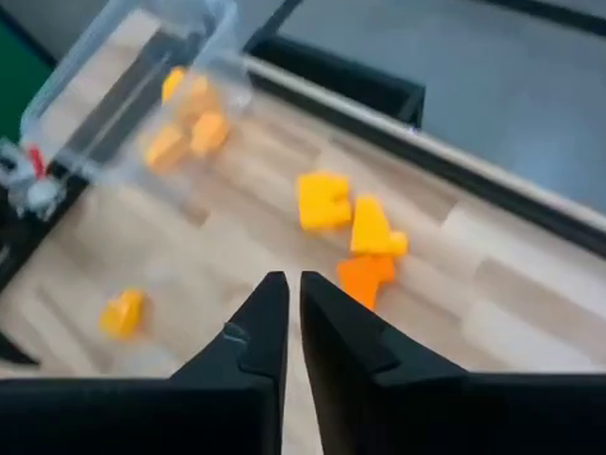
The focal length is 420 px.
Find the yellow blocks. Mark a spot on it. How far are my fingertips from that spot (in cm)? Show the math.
Where the fingertips would meet: pixel (302, 292), depth ≈ 10.9 cm
Yellow blocks: pixel (347, 214), depth ≈ 47.1 cm
Forward = object depth - fingertip depth = 47.1 - 10.9 = 36.2 cm
Right of the fingertips ≈ 8.5 cm
Down from the fingertips ≈ -2.8 cm
Total distance = sqrt(forward^2 + right^2 + down^2) = sqrt(36.2^2 + 8.5^2 + (-2.8)^2) = 37.3 cm
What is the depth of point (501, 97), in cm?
137.8
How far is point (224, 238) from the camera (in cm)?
53.3
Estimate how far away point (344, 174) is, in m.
0.517
